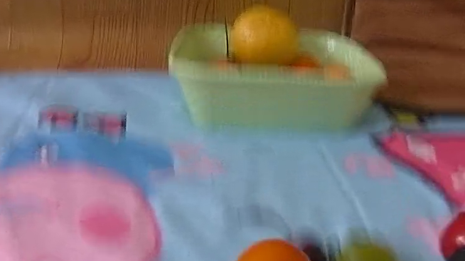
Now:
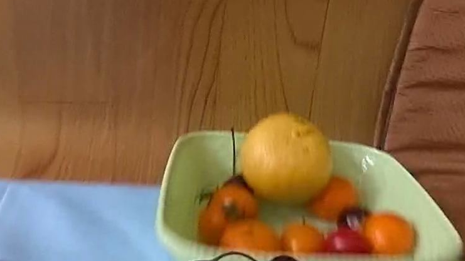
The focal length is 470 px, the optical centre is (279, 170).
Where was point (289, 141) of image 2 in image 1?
[265, 21]
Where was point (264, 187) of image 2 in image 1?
[247, 56]
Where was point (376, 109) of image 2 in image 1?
[341, 15]
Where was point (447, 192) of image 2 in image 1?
[402, 75]
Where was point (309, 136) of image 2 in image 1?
[280, 20]
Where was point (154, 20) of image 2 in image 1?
out of view
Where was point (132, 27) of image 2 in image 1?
out of view
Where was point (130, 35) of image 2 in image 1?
out of view
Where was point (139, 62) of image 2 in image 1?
out of view
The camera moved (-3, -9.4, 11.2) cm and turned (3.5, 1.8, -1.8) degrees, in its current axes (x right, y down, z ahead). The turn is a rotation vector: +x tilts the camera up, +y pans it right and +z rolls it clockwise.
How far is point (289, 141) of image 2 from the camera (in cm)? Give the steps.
Match in image 1: (265, 21)
Lens distortion: too large to triangulate
Estimated depth ≈ 32.8 cm
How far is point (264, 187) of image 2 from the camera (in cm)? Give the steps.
Match in image 1: (247, 56)
Lens distortion: small
Corrected for the turn = (247, 56) rotated by (-3.5, -1.8, 1.8) degrees = (236, 85)
Parallax in y = 85 - 187 = -102 px
Pixels from centre = 85 - 170 = -85 px
Depth = (focal length × move down - pixels from centre × move ahead) / parallax = (470 × (-9.4) - (-85) × 11.2) / (-102) = (-4418 - (-952)) / (-102) = -3466 / (-102) = 34.0 cm
